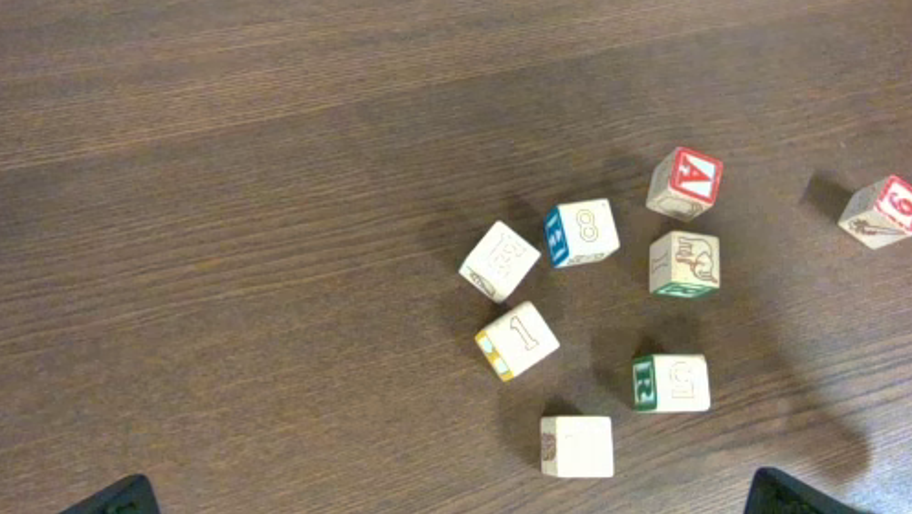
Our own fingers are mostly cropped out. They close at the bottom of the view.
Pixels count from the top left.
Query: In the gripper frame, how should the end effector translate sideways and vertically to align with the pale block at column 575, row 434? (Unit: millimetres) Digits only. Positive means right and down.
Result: 62, 128
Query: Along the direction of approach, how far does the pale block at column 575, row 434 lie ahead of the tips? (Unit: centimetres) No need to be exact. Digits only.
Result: 17
